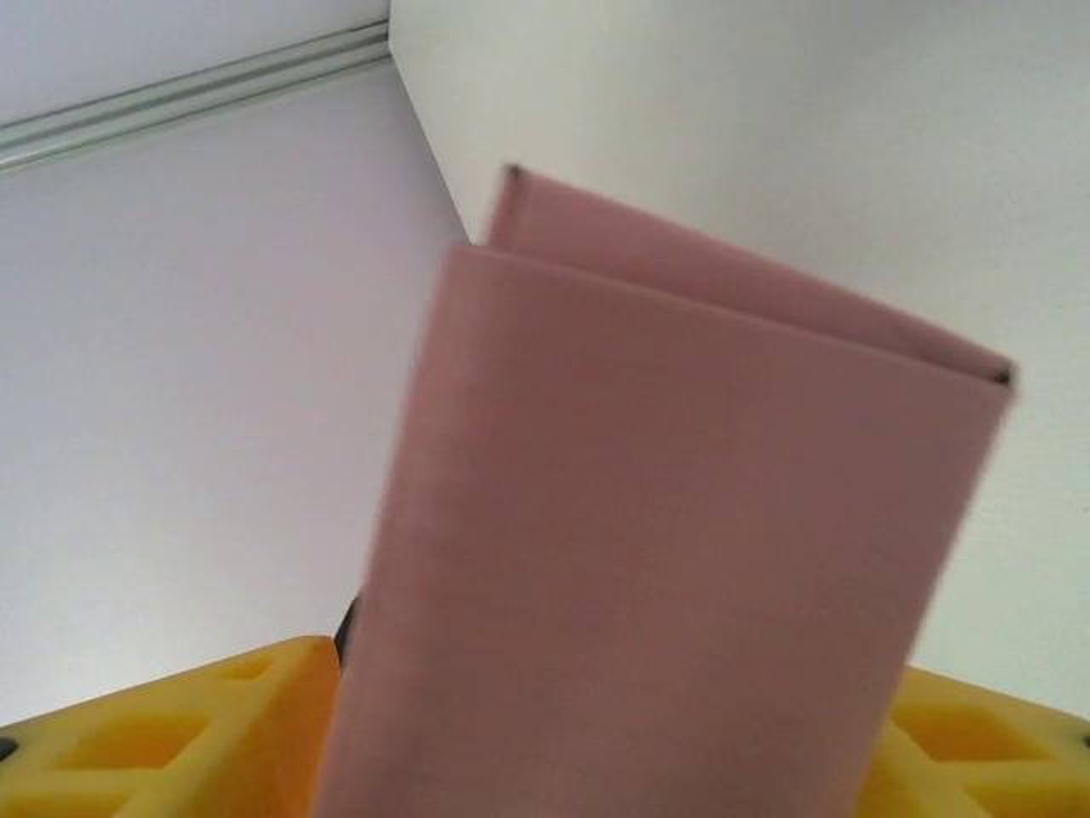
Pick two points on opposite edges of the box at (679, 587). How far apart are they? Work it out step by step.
Physical size ~ 4.7 cm
Edge pixels: (389, 481), (904, 670)
Size in the image = sqrt((904 - 389)**2 + (670 - 481)**2) = 549 px
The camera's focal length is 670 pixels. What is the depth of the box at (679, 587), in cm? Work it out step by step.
Depth = focal length * physical size / size in the image = 670 * 4.7 / 549 = 5.7 cm
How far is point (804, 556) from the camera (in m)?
0.055
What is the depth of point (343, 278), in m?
0.756
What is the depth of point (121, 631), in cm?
70.1
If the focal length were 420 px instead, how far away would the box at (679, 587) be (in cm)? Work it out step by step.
Depth = focal length * physical size / size in the image = 420 * 4.7 / 549 = 3.6 cm
